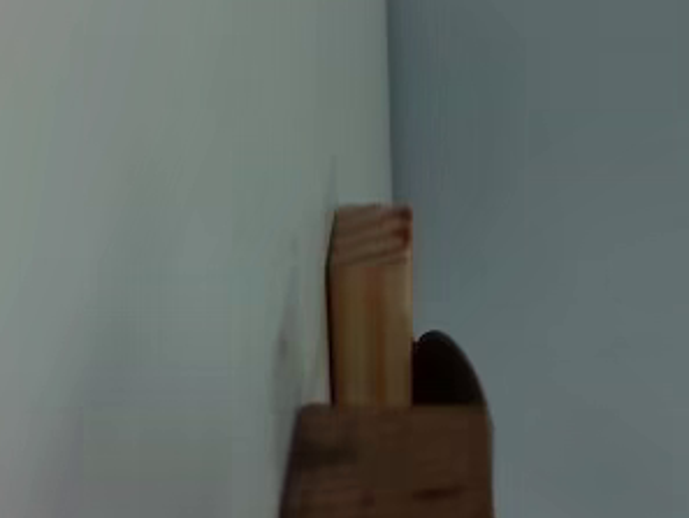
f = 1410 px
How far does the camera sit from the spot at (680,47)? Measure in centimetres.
48.7 centimetres
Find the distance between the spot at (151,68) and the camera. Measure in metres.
0.120 metres
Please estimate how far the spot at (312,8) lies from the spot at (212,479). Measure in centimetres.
11.9 centimetres
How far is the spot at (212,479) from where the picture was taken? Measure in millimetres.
147 millimetres
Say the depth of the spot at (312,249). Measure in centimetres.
24.0 centimetres
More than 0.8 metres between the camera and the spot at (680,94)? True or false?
false
